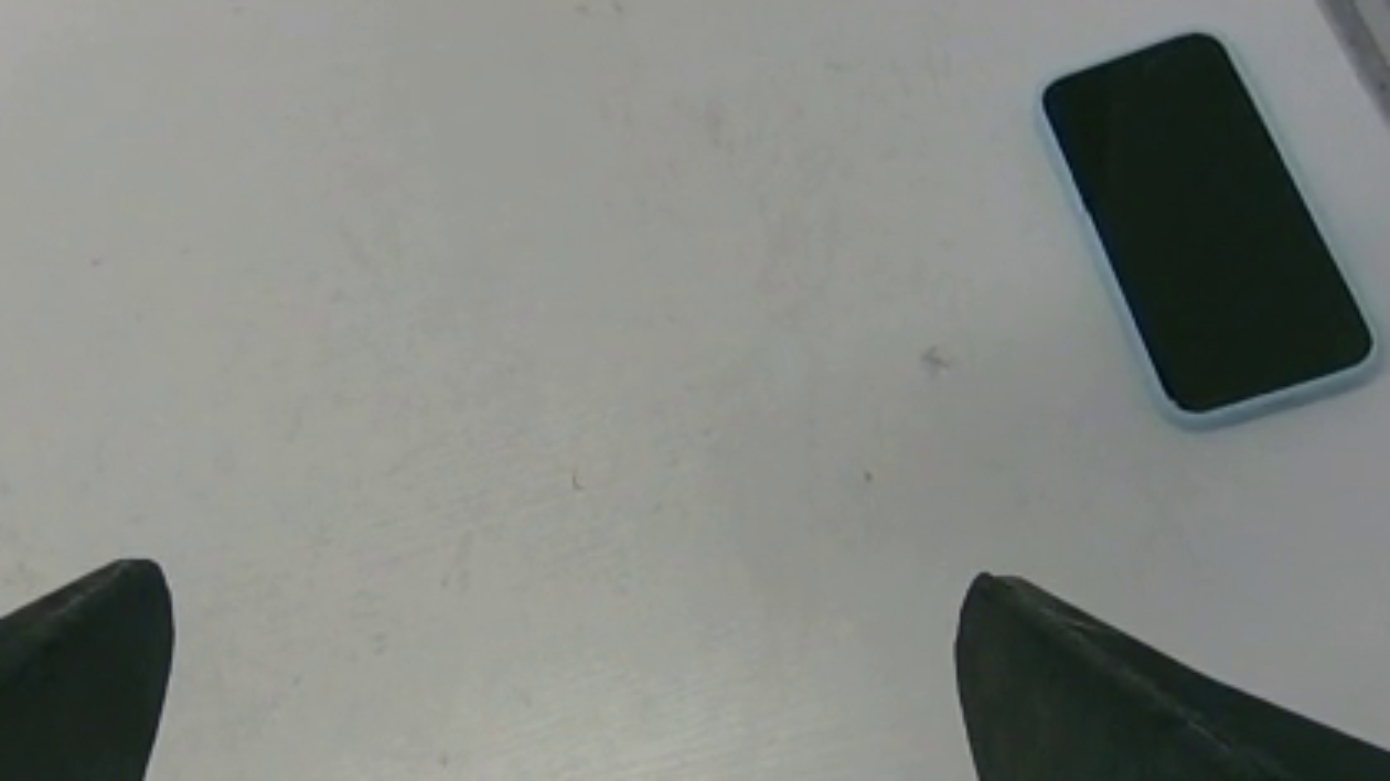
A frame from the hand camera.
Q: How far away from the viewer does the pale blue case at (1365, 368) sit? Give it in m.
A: 0.444 meters
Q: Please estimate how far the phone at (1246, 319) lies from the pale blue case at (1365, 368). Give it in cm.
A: 4.2 centimeters
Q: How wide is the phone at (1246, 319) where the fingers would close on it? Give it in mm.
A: 72 millimeters
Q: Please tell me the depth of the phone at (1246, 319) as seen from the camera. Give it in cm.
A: 45.4 centimeters
